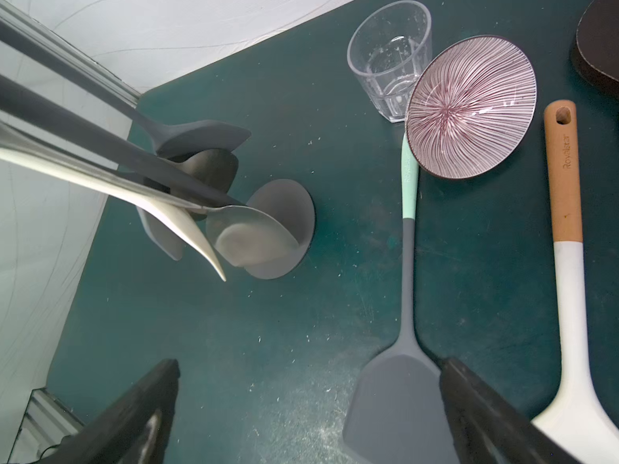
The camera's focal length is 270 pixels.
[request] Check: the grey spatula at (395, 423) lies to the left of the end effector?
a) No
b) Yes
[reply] a
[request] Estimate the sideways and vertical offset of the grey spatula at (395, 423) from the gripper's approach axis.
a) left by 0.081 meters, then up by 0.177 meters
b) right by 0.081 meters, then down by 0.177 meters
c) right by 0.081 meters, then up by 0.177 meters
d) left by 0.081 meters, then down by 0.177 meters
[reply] b
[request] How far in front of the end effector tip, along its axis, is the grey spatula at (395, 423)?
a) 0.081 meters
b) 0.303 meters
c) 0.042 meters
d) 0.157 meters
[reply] a
